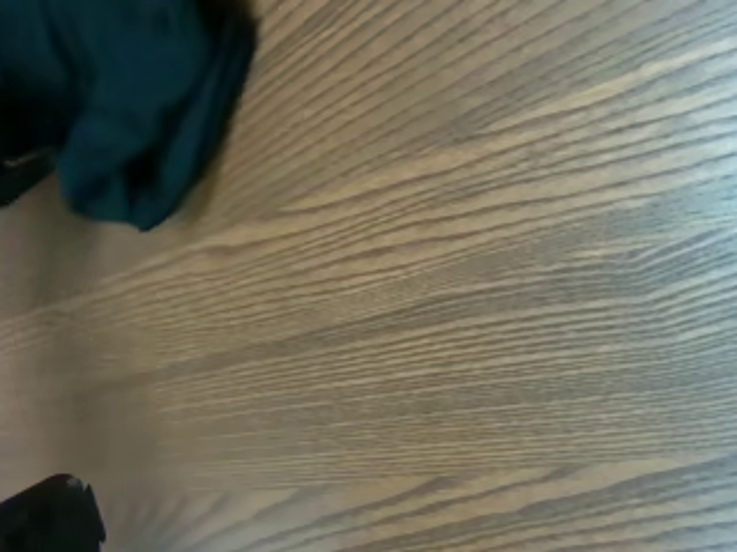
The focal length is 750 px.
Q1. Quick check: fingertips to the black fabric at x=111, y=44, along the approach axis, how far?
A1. The black fabric at x=111, y=44 is 14.9 inches ahead.

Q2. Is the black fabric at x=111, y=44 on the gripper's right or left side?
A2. Left for the black fabric at x=111, y=44.

